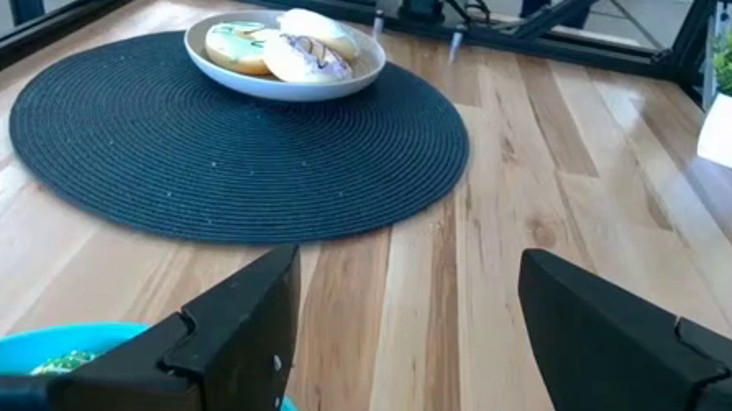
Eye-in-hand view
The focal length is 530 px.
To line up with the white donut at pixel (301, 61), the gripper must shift left.
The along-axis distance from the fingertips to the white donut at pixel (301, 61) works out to 15 in.
